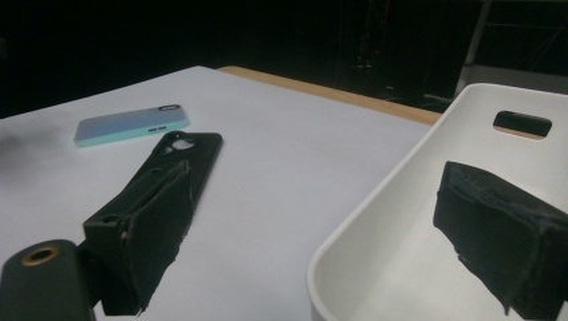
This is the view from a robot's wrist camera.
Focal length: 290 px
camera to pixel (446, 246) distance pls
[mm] 226 millimeters
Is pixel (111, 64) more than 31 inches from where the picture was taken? Yes
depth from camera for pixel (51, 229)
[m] 0.258 meters
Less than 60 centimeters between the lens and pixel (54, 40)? No
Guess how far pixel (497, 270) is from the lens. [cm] 6.9 centimeters
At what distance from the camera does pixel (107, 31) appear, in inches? 40.4 inches
